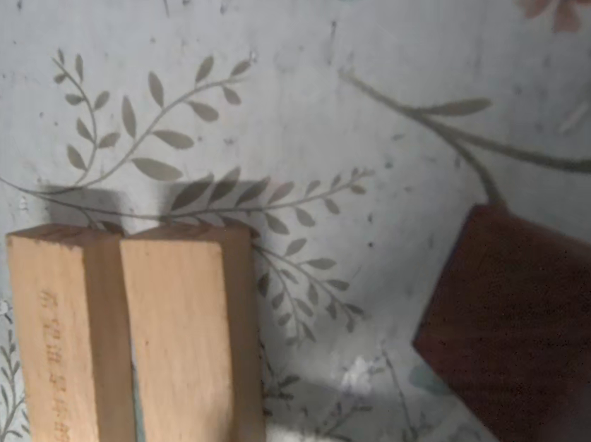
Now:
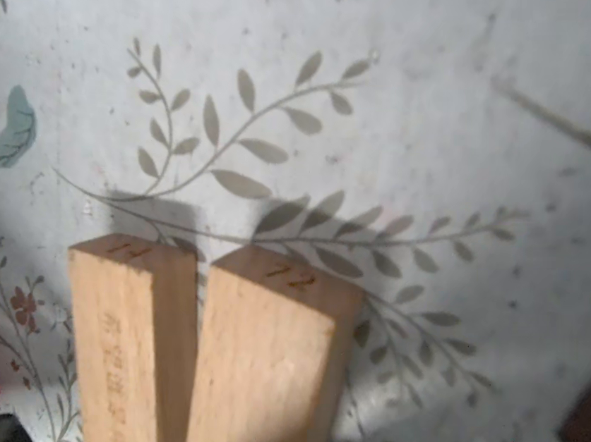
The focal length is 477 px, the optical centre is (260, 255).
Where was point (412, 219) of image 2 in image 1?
[293, 185]
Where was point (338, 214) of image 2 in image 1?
[237, 186]
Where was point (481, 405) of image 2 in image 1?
[357, 330]
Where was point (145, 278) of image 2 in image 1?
[77, 252]
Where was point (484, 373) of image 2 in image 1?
[356, 304]
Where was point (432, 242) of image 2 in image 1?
[308, 201]
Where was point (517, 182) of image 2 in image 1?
[365, 148]
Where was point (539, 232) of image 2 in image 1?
[383, 186]
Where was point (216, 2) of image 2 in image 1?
[126, 17]
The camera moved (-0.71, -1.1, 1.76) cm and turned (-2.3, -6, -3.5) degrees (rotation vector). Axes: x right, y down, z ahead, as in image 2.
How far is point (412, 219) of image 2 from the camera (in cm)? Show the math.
Same point in image 1: (293, 185)
Lens distortion: small
Corrected for the turn = (293, 185) rotated by (2.3, 6, 3.5) degrees = (349, 168)
Shift in x = 349 - 412 = -63 px
Pixels from centre = 349 - 260 = 89 px
Depth = (focal length * move right - pixels from centre * move ahead) / shift = (477 * (-0.71) - 89 * 1.76) / (-63) = (-338.67 - 156.64) / (-63) = -495.31 / (-63) = 7.9 cm
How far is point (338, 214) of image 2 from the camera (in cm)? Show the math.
Same point in image 1: (237, 186)
Lens distortion: small
Corrected for the turn = (237, 186) rotated by (2.3, 6, 3.5) degrees = (292, 166)
Shift in y = 166 - 214 = -48 px
Pixels from centre = 166 - 255 = -89 px
Depth = (focal length * move down - pixels from centre * move ahead) / shift = (477 * (-1.1) - (-89) * 1.76) / (-48) = (-524.7 - (-156.64)) / (-48) = -368.06 / (-48) = 7.7 cm
